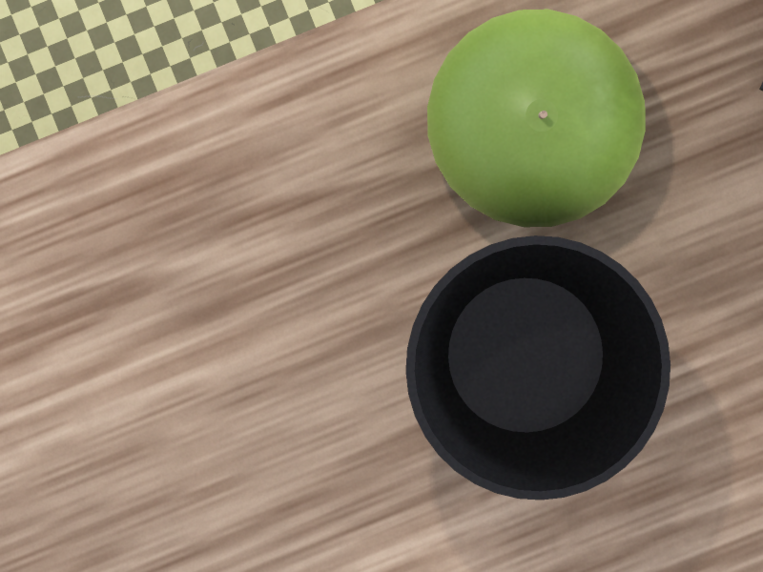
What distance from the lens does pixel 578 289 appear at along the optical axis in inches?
37.77

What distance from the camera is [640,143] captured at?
0.93 m

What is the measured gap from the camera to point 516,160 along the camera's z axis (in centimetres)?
90.8

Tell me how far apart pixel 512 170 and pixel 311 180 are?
97 millimetres

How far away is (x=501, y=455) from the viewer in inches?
36.89

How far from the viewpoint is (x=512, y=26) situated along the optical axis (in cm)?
91.9

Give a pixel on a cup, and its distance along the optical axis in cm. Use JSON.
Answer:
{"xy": [538, 367], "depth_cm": 97.4}

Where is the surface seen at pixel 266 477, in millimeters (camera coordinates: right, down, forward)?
(-42, 71, 979)

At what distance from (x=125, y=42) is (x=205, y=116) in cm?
67.7

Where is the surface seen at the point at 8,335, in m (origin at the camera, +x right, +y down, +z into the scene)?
(-0.138, 0.018, 0.978)

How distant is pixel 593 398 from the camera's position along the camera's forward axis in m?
0.97

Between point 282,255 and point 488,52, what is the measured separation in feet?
0.39

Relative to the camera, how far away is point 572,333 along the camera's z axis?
97.4cm

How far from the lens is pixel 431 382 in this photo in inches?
36.60

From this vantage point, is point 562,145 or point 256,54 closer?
point 562,145

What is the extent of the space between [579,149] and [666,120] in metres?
0.08

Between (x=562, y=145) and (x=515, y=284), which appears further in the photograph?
(x=515, y=284)
